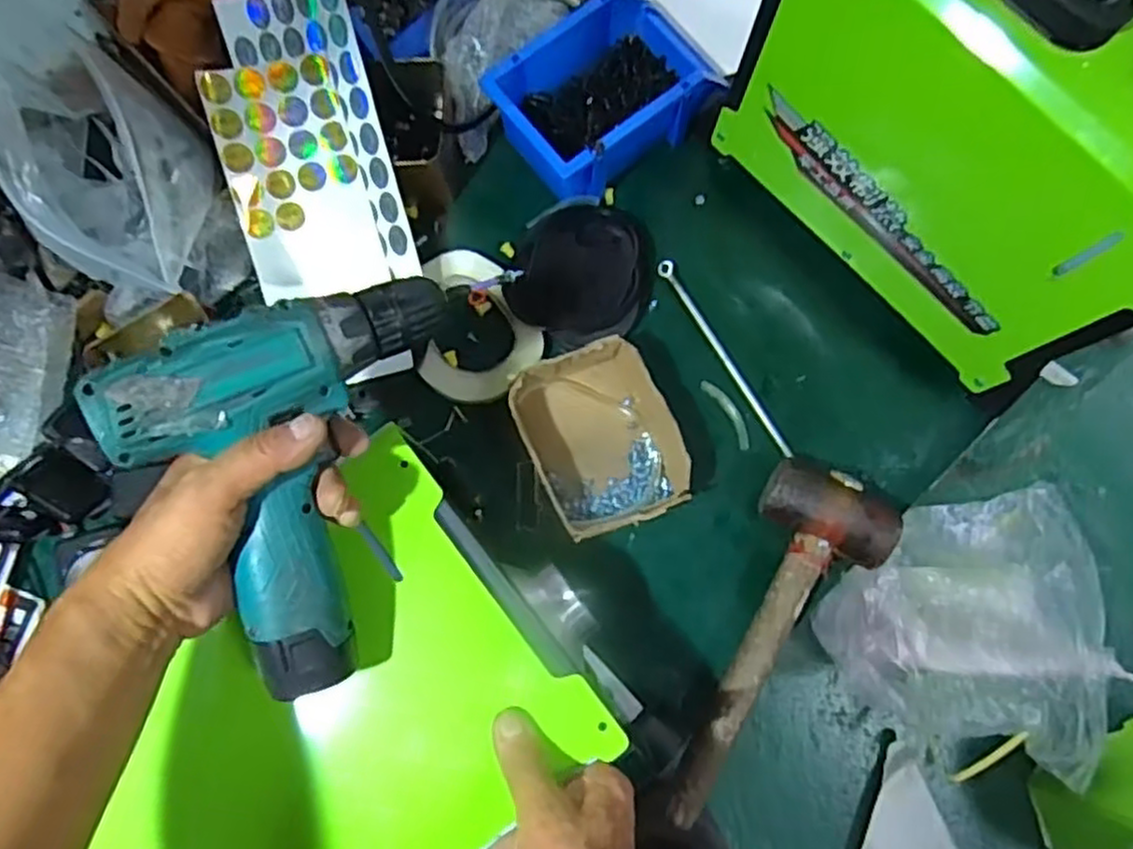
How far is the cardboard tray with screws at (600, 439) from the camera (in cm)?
57.7
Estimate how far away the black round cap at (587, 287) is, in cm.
61.0
